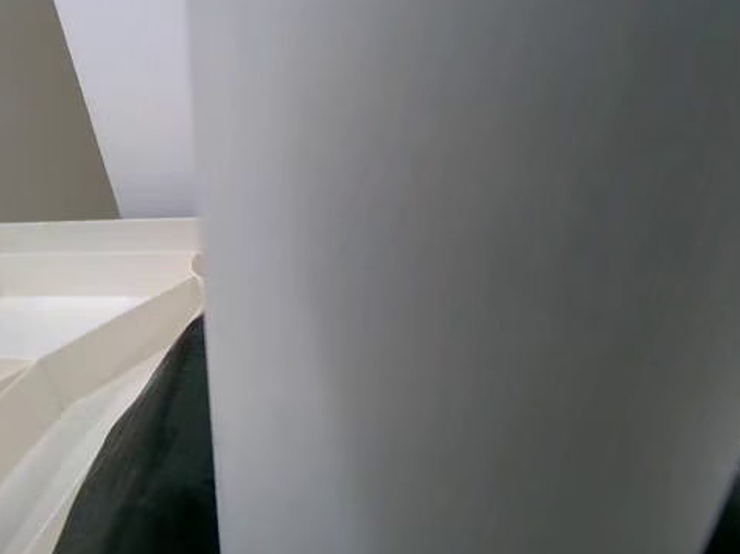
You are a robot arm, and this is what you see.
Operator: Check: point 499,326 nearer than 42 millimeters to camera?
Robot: no
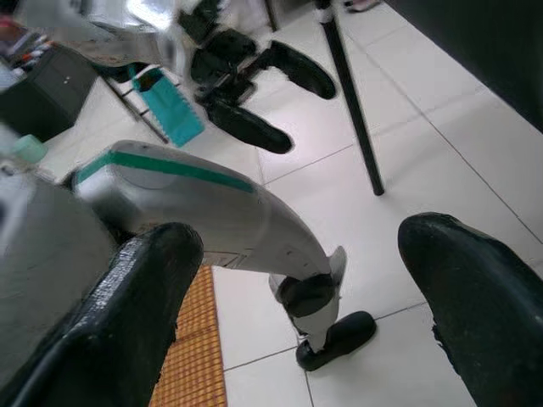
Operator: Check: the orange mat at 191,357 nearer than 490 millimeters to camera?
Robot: no
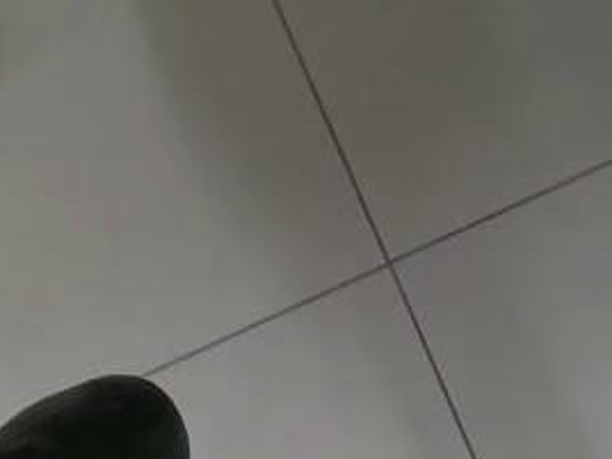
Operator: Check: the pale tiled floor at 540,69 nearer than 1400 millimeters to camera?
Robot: yes
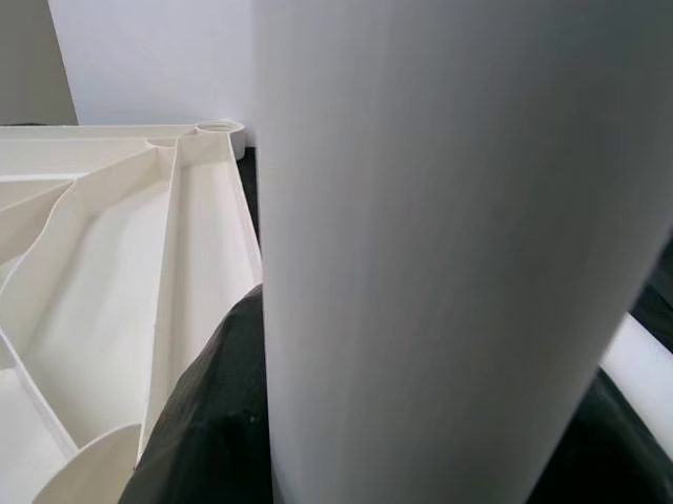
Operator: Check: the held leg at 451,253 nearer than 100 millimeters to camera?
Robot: yes
